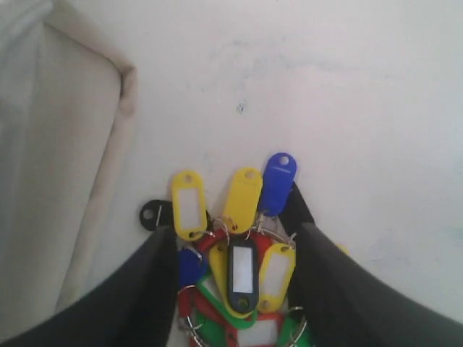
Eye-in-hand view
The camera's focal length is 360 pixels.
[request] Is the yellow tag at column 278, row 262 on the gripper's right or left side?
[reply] My answer: right.
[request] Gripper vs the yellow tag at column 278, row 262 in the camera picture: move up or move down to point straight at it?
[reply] Down, in the camera frame.
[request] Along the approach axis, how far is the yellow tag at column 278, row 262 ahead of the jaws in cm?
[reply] Around 9.5 cm forward.
